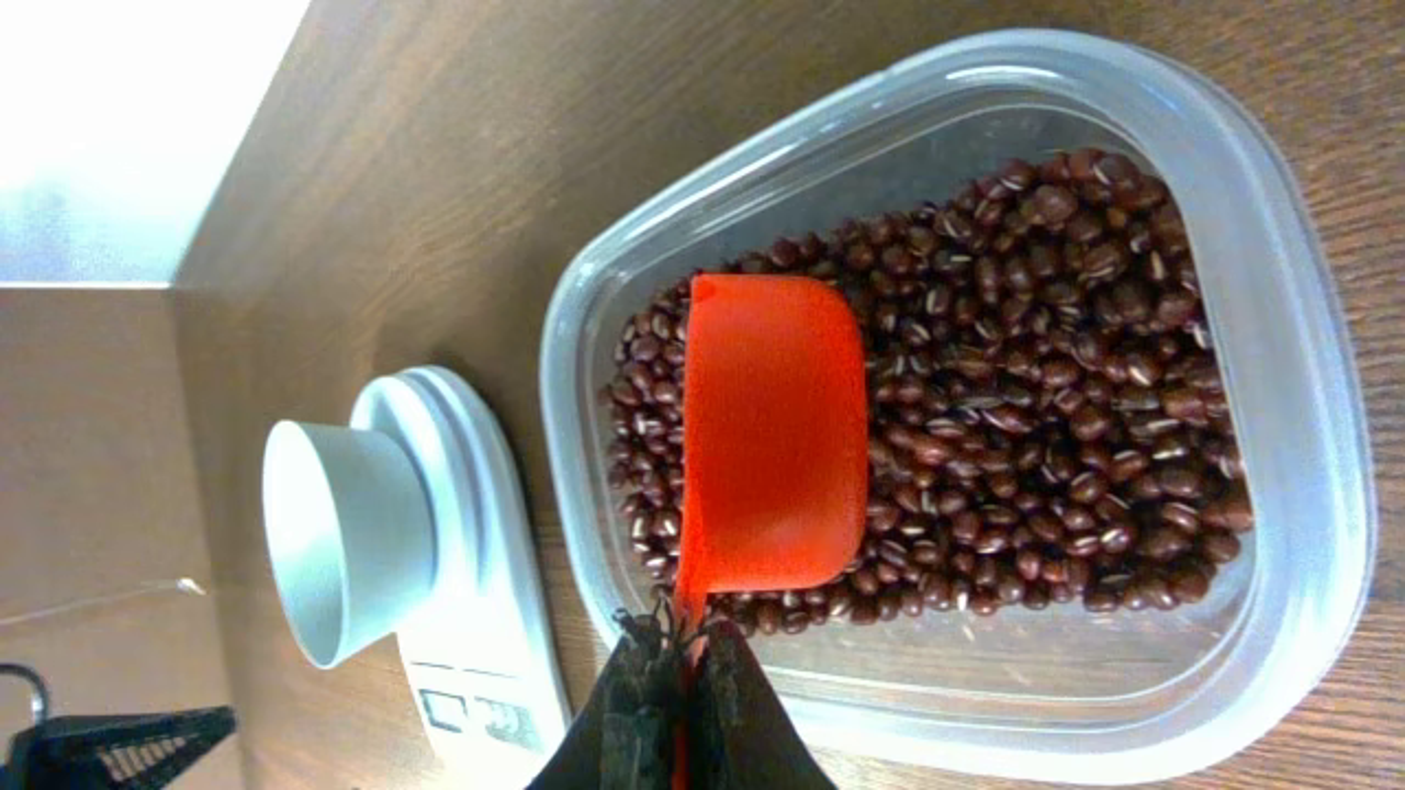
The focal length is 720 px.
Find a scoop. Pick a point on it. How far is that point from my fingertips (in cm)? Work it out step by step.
Where the fingertips would meet: pixel (694, 654), depth ≈ 9.5 cm
Scoop: pixel (773, 363), depth ≈ 12.2 cm
Forward = object depth - fingertip depth = 12.2 - 9.5 = 2.7 cm
Right of the fingertips ≈ 1.3 cm
Down from the fingertips ≈ -4.0 cm
Total distance = √(forward² + right² + down²) = √(2.7² + 1.3² + (-4.0)²) = 5.0 cm
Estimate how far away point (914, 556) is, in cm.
15.6
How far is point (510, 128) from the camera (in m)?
0.336
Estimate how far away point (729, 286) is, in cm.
13.0
